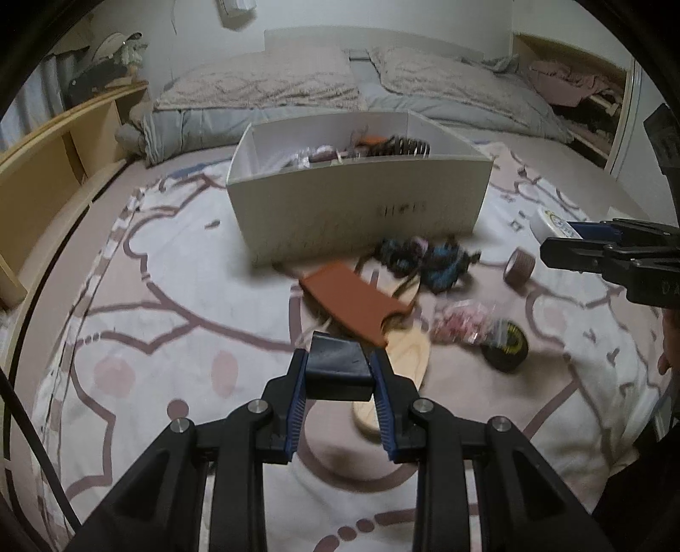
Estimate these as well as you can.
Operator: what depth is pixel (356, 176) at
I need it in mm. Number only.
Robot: 240
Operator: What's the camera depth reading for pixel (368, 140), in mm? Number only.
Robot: 405
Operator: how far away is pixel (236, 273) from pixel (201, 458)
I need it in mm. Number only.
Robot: 256
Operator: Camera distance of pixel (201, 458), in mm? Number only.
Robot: 62
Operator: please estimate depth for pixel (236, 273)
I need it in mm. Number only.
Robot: 295
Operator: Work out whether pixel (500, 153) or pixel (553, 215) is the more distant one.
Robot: pixel (500, 153)
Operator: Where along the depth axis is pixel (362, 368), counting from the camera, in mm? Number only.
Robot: 108
